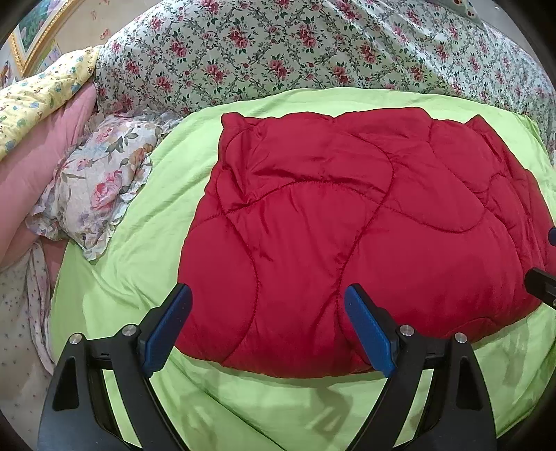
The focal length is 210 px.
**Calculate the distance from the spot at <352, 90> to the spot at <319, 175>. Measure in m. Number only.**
0.359

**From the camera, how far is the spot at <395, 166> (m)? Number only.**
0.173

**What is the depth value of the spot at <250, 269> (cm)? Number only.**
15.5

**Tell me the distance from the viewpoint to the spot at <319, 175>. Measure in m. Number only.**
0.184

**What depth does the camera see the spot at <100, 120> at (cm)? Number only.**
40.0

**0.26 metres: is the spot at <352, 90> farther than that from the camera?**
Yes.

